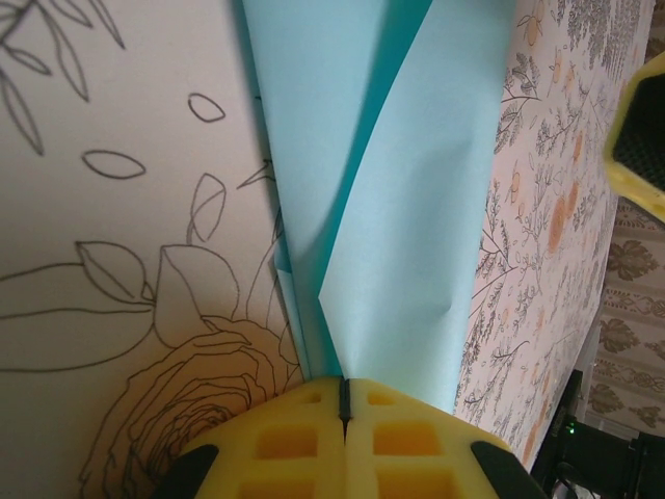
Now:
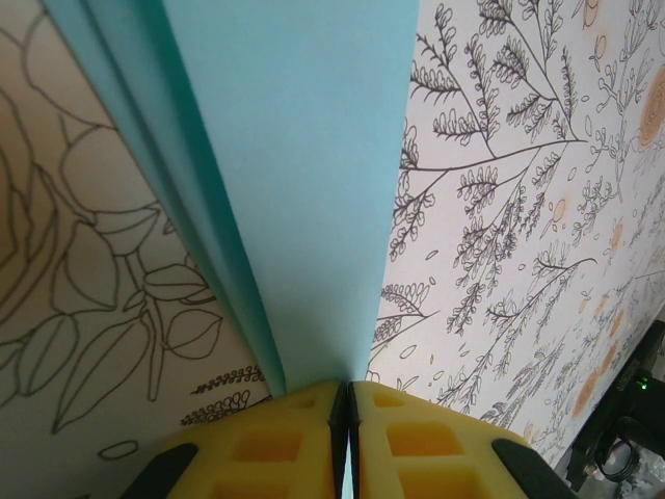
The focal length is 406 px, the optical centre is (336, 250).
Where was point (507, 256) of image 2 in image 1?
[475, 359]
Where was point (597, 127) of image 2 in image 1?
[523, 255]
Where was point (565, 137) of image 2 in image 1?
[505, 270]
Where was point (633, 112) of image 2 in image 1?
[543, 236]
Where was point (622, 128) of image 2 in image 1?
[538, 248]
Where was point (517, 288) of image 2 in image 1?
[481, 379]
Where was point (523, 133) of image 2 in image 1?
[482, 279]
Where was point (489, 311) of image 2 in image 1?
[465, 401]
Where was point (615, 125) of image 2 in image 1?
[533, 249]
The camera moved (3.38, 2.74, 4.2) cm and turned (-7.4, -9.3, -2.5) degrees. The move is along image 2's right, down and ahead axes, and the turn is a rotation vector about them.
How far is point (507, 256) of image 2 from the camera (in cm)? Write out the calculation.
Same point in image 1: (475, 359)
Lens distortion: small
Corrected for the turn = (475, 359) rotated by (7.4, 9.3, 2.5) degrees = (544, 318)
Disparity in y = 318 - 256 = 62 px
Pixels from centre = 318 - 250 = 68 px
Depth = (focal length * move down - pixels from centre * move ahead) / disparity = (406 * 2.74 - 68 * 4.2) / 62 = (1112.44 - 285.6) / 62 = 826.84 / 62 = 13.3 cm
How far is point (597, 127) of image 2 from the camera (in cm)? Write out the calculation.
Same point in image 1: (523, 255)
Lens distortion: small
Corrected for the turn = (523, 255) rotated by (7.4, 9.3, 2.5) degrees = (612, 211)
Disparity in y = 211 - 127 = 84 px
Pixels from centre = 211 - 250 = -39 px
Depth = (focal length * move down - pixels from centre * move ahead) / disparity = (406 * 2.74 - (-39) * 4.2) / 84 = (1112.44 - (-163.8)) / 84 = 1276.24 / 84 = 15.2 cm
